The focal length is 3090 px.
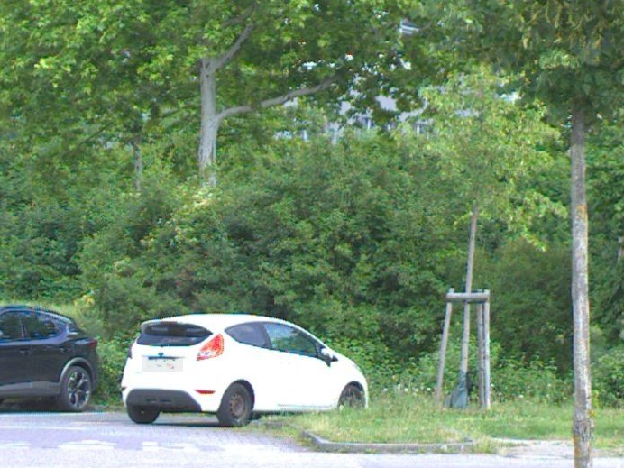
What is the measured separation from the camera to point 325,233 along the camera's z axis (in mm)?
49282

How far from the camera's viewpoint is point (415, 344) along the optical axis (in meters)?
48.8

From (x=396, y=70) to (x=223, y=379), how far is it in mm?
24482

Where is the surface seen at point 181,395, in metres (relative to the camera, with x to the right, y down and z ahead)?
(-1.67, 2.05, 39.44)

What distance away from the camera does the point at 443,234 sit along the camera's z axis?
161 ft

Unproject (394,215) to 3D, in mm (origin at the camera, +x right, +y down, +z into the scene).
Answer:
(1301, -288, 48962)

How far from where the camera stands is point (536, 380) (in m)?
42.0

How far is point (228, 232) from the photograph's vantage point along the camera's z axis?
50516 mm

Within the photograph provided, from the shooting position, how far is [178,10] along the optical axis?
60.5m

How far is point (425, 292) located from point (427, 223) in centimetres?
109

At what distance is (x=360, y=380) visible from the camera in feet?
134

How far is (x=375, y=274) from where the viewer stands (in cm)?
4933

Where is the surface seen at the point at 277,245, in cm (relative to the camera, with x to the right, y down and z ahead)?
(-56, 19, 5051)

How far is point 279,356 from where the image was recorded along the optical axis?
39.6 metres
